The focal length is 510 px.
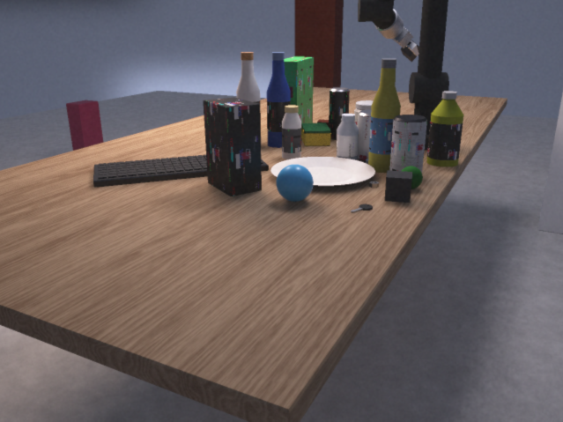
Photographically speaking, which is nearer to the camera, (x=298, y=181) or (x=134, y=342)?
(x=134, y=342)

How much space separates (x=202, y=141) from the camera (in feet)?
4.520

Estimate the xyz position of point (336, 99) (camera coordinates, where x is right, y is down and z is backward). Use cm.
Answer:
(14.4, -29.3, -134.2)

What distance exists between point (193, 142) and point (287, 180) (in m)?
0.561

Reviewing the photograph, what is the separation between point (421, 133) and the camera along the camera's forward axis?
1009 mm

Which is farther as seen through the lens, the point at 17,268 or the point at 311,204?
the point at 311,204

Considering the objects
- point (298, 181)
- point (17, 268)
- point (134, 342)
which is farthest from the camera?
point (298, 181)

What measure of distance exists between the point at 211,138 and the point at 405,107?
1.126 meters

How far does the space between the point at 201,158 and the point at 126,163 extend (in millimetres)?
162

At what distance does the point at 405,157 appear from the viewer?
102.2 centimetres

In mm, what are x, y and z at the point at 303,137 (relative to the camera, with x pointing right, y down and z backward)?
(58, -192, -1339)

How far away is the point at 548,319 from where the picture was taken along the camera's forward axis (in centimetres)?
165.2

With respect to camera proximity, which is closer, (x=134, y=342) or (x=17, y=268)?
(x=134, y=342)

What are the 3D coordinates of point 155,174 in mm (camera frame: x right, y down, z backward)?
(-255, -74, -1034)

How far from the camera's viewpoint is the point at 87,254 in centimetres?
71.8

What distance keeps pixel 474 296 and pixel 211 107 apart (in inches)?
49.99

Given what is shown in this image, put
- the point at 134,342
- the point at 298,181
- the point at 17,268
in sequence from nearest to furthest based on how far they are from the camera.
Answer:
the point at 134,342, the point at 17,268, the point at 298,181

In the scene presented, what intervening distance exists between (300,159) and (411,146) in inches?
9.90

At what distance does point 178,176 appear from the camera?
41.24 inches

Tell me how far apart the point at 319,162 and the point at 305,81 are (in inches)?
13.96

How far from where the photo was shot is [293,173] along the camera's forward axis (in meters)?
0.882

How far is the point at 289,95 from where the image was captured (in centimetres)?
127.4

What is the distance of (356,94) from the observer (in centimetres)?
220.5
